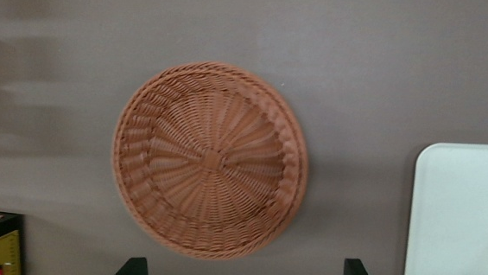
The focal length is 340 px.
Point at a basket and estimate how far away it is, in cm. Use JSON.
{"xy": [211, 161], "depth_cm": 52.7}
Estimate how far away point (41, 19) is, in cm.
53.2
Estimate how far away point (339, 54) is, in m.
0.496
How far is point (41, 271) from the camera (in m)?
0.607
